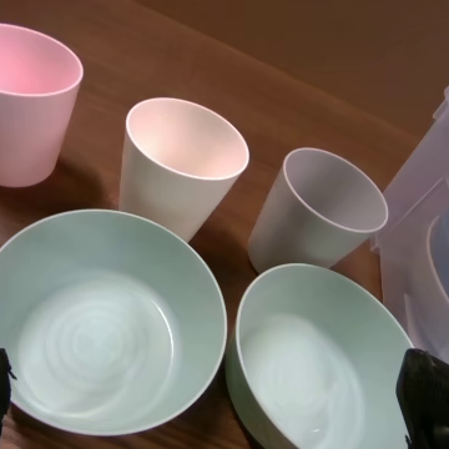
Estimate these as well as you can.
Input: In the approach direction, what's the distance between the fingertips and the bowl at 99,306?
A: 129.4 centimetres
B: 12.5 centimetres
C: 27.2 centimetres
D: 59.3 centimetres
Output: B
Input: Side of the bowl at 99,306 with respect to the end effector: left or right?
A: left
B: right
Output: A
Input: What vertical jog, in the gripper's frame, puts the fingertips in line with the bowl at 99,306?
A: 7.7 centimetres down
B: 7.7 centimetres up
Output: A
